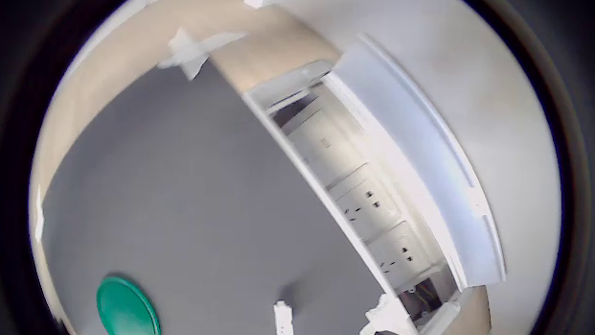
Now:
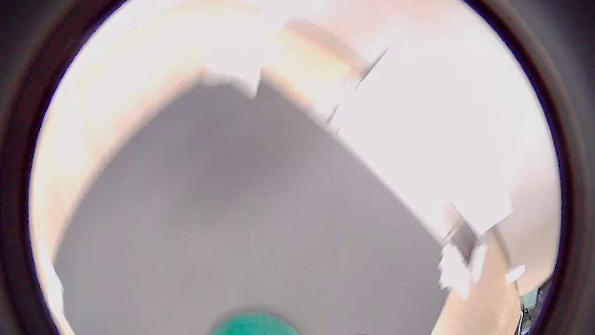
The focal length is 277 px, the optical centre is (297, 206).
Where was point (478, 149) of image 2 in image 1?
[480, 180]
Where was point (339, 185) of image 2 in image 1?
[240, 186]
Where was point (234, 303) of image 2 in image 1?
[122, 269]
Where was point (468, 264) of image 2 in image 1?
[420, 322]
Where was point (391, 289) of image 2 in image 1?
[271, 319]
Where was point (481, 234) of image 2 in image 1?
[463, 288]
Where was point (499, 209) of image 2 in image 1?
[491, 269]
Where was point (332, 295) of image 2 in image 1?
[198, 297]
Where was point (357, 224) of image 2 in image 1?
[247, 234]
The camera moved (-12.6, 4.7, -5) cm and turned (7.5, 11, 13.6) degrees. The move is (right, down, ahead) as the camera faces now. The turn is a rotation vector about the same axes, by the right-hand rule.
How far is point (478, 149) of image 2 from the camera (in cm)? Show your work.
Match in image 1: (480, 180)
Lens distortion: too large to triangulate
Depth ≈ 27.5 cm
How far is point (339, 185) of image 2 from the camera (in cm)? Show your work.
Match in image 1: (240, 186)
Lens distortion: small
With the camera's turn undone = (240, 186) rotated by (-7.5, -11, -13.6) degrees = (183, 243)
Parallax in x = 183 − 339 = -156 px
Pixels from centre = 183 − 297 = -114 px
Depth = (focal length × move right − pixels from centre × move ahead) / parallax = (277 × (-12.6) − (-114) × (-5)) / (-156) = (-3490.2 − 570) / (-156) = -4060.2 / (-156) = 26.0 cm
